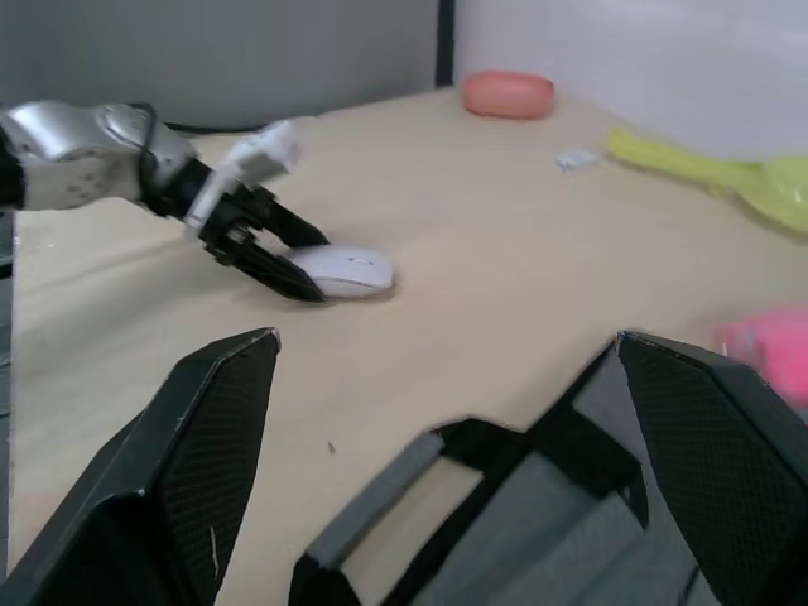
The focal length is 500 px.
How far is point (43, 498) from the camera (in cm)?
25.3
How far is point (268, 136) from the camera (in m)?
0.328
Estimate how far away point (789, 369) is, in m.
0.285
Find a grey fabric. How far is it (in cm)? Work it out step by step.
Position in the image: (380, 495)
Edge pixels: (318, 561), (435, 435)
Size in the image = sqrt((435 - 318)^2 + (561 - 435)^2) = 172 px
Actual size: about 8.8 cm
Distance from the camera = focal length * actual size / size in the image = 500 * 8.8 / 172 = 25.6 cm
